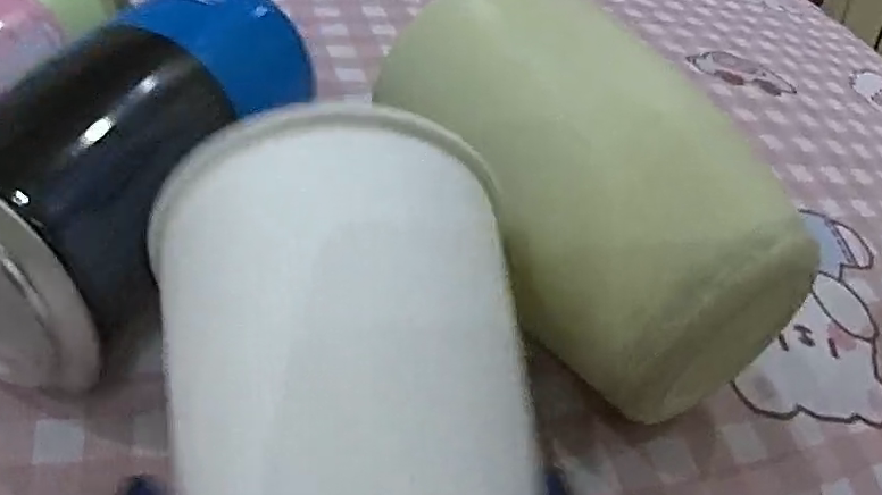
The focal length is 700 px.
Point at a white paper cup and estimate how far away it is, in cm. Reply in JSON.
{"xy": [346, 389], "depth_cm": 9.5}
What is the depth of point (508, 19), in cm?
15.2
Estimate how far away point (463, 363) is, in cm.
10.0
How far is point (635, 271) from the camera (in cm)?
12.4
